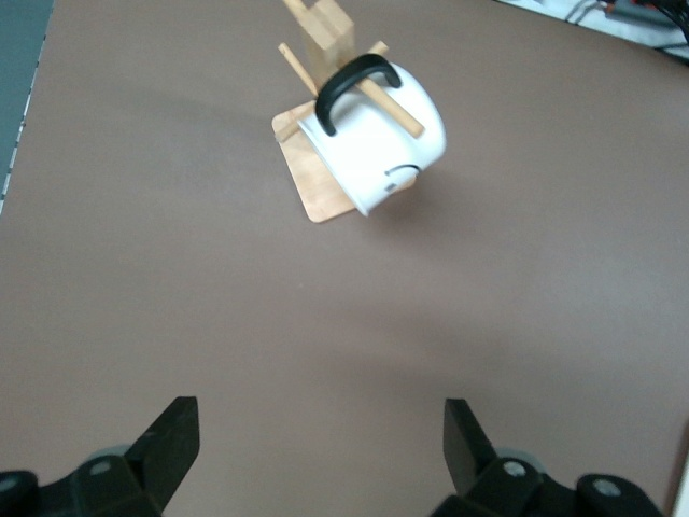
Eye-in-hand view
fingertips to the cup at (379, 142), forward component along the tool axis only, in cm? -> Estimated 14.5 cm.
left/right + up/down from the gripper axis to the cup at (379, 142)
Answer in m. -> You'd move 0.033 m right and 0.136 m up.
